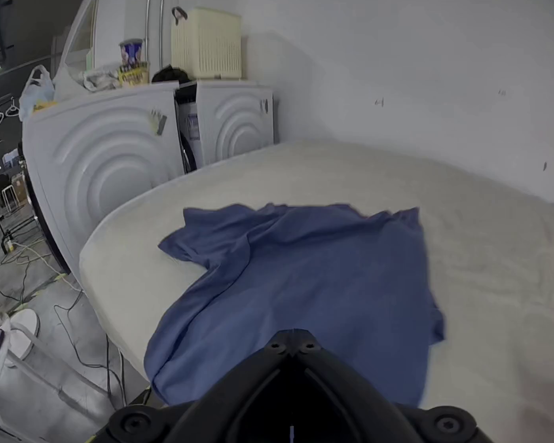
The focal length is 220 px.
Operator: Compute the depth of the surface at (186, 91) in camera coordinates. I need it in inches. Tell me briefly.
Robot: Maybe 31.1 inches.
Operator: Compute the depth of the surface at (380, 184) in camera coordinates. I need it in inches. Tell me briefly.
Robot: Maybe 21.9 inches.
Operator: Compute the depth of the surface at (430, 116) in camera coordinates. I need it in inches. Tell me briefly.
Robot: Maybe 34.4 inches.
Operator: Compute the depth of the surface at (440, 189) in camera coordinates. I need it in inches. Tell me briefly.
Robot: Maybe 21.2 inches.
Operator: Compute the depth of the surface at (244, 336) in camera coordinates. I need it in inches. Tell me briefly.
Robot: Maybe 8.4 inches.
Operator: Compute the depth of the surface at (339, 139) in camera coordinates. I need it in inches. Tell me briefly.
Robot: Maybe 48.0 inches.
